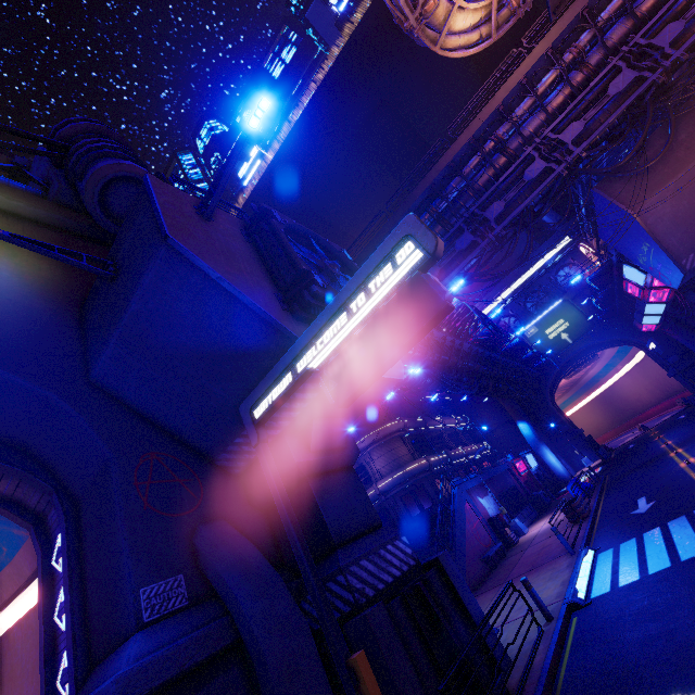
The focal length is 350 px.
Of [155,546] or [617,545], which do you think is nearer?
[155,546]

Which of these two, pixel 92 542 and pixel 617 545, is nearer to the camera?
pixel 92 542

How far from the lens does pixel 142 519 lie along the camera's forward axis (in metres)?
8.07

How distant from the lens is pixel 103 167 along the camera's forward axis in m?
11.7

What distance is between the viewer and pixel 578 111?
1831cm

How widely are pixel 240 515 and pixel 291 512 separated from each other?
415cm

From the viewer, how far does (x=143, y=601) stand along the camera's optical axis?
7.09 m

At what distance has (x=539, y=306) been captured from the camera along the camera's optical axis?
52469 mm

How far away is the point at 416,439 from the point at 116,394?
112 ft

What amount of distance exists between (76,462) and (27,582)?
6.93 m

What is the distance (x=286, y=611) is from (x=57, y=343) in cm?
910

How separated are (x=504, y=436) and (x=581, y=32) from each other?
144ft

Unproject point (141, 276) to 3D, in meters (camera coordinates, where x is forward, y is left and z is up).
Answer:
(8.17, 4.84, 1.67)

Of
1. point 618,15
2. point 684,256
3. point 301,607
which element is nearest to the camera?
point 301,607

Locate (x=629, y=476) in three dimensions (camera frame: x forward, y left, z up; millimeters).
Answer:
(23219, -18829, -8598)

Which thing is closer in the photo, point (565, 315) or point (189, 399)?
point (189, 399)

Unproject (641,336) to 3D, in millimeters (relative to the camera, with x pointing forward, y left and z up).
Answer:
(42750, -36137, 1403)

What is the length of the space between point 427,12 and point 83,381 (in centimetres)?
2449

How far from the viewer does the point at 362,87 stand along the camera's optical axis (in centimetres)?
6406

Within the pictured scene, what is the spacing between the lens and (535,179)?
63.2 feet

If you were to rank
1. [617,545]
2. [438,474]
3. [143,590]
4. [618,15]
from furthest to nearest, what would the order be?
1. [438,474]
2. [618,15]
3. [617,545]
4. [143,590]

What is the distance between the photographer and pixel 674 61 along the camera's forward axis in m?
16.3

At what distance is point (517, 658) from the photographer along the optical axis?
7.75 metres
